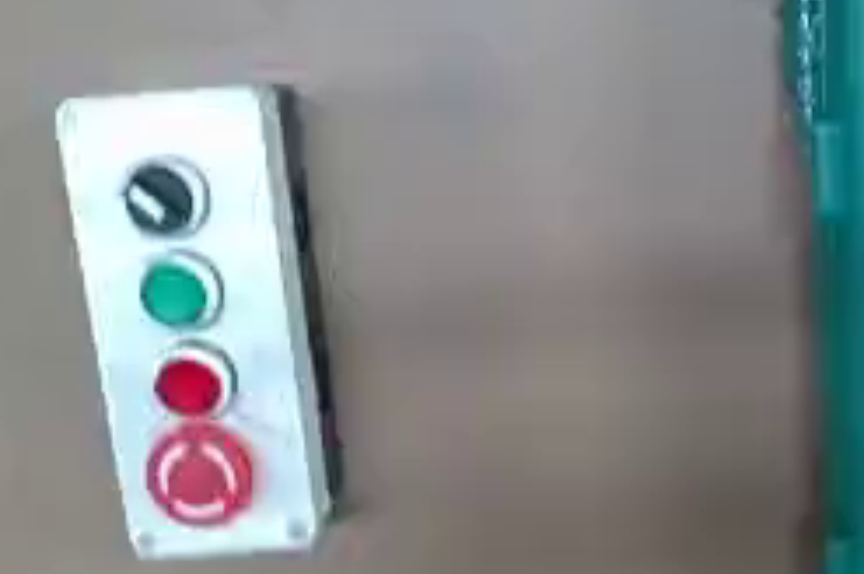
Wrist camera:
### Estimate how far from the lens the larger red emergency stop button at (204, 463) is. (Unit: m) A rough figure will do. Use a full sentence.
The camera sees the larger red emergency stop button at (204, 463) at a depth of 0.49 m.

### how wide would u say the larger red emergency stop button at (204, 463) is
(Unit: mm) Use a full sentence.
The larger red emergency stop button at (204, 463) has a width of 36 mm.

